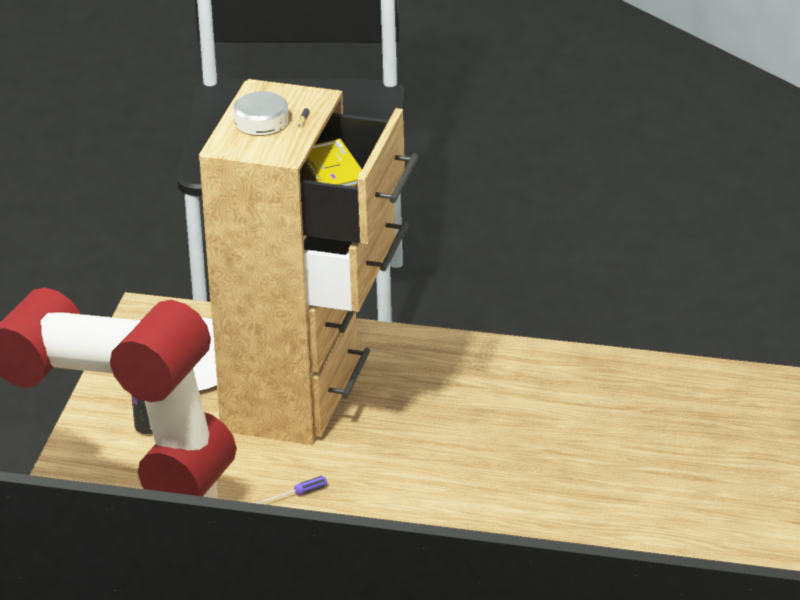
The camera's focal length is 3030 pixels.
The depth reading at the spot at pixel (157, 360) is 4.5 m.
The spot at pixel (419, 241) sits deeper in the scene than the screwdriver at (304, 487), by 1.9 m.
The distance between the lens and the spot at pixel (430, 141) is 7.0 m.
